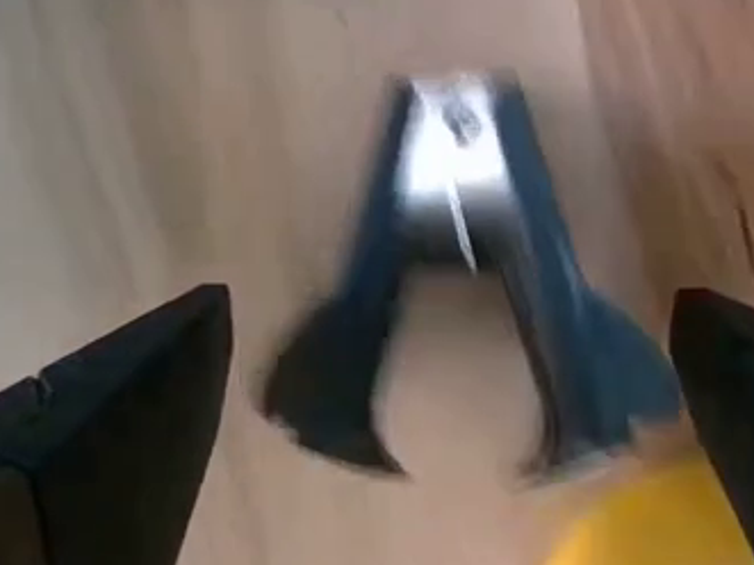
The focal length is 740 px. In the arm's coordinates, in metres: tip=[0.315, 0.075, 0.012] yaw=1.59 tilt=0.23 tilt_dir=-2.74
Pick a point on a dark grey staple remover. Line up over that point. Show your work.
Dark grey staple remover: pixel (461, 208)
Going straight down, the gripper lands at: (460, 315)
Gap right in the image ≈ 0.000 m
Gap up in the image ≈ 0.020 m
Image right, in the arm's axes = (cos(yaw), sin(yaw)) = (cos(1.59), sin(1.59)) = (-0.019, 1.000)
Image up, in the arm's axes = (-sin(yaw), cos(yaw)) = (-1.000, -0.019)
Move = gap right * image right + gap up * image up = 0.000 * (-0.019, 1.000) + 0.020 * (-1.000, -0.019) = (-0.020, 0.000) m
Target = tip + move = (0.315, 0.075) + (-0.020, 0.000) = (0.295, 0.075) m
Distance to move = sqrt((-0.020)^2 + 0.000^2) = 0.02000 m
Already lined up (within 0.02 m)? 0.02000 >= 0.02, so no
